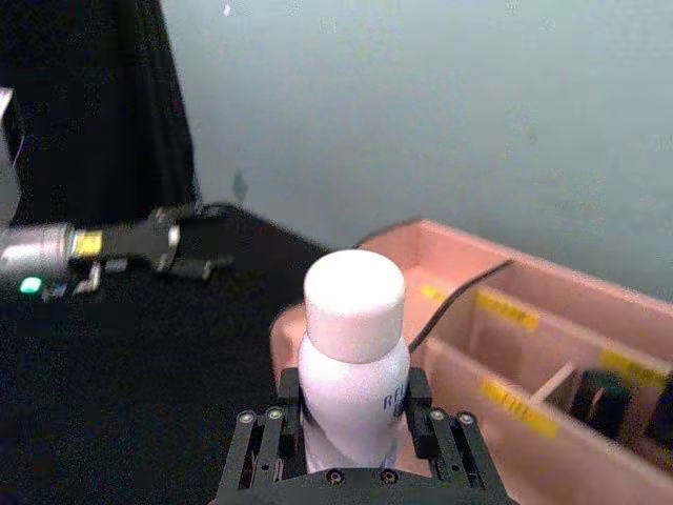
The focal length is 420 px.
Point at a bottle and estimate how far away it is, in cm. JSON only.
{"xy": [353, 352], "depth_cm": 12.8}
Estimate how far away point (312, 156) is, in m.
0.660
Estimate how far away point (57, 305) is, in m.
0.558
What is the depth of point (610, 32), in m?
0.320
